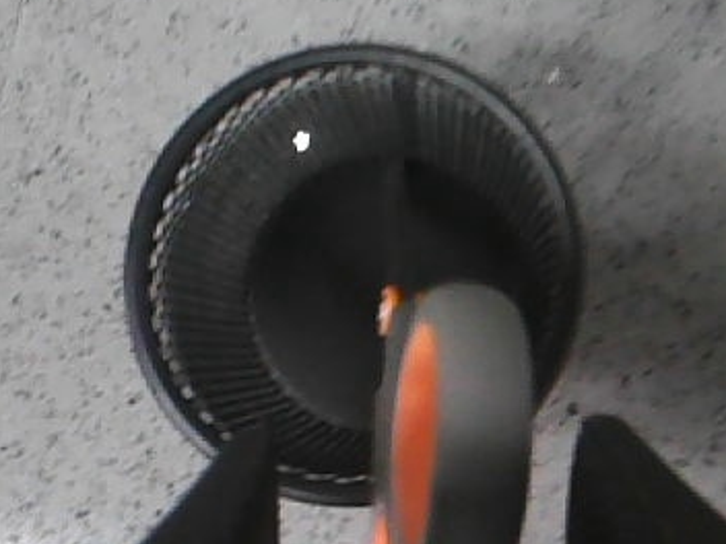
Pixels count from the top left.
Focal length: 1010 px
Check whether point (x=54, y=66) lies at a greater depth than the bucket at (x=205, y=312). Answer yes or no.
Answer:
Yes.
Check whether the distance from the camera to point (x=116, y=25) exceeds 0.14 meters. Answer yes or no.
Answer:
Yes.
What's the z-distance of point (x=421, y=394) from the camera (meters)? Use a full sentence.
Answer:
Looking through the camera, point (x=421, y=394) is about 0.102 meters away.
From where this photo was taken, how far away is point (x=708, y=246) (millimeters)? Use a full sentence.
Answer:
Relative to the camera, point (x=708, y=246) sits at a depth of 285 millimeters.
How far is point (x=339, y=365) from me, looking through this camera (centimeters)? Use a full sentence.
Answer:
The camera sees point (x=339, y=365) at a depth of 28.9 centimeters.
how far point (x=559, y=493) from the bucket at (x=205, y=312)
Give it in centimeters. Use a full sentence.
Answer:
The direct distance between point (x=559, y=493) and the bucket at (x=205, y=312) works out to 11.4 centimeters.
